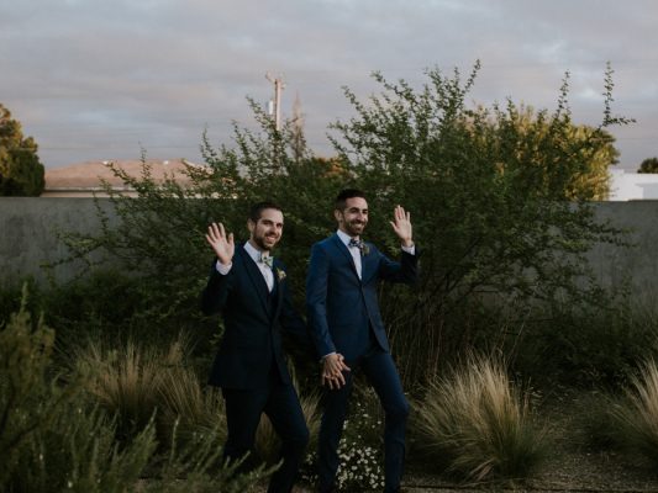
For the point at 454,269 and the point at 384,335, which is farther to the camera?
the point at 454,269

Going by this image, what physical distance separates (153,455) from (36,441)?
3845 mm

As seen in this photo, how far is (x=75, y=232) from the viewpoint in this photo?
11.4 meters

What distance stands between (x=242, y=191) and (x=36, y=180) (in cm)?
3188

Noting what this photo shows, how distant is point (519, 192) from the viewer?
891 centimetres

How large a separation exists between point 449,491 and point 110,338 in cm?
497

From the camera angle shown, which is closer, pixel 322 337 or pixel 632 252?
pixel 322 337

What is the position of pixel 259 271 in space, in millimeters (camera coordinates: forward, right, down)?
(5056, -376, 138)

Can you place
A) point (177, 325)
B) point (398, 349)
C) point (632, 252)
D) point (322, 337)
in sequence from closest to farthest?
point (322, 337)
point (398, 349)
point (177, 325)
point (632, 252)

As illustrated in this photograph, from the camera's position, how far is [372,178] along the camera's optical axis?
28.2 feet

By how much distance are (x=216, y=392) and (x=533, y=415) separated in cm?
261

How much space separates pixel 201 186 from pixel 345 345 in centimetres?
505

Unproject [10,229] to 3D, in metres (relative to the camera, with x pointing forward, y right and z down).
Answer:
(11.92, -4.08, -0.21)

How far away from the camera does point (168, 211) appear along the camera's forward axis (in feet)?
33.0

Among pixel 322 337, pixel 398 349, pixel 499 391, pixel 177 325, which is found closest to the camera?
pixel 322 337

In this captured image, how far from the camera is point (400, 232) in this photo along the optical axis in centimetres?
567

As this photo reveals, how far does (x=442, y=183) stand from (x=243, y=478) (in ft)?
17.3

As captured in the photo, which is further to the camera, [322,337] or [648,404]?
[648,404]

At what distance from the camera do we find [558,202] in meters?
9.14

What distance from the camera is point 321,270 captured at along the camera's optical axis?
18.3 feet

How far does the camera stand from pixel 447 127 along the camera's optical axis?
8.83 m

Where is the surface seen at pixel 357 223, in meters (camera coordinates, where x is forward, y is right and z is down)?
(5.61, 0.17, -0.14)

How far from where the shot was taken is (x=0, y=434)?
289 cm
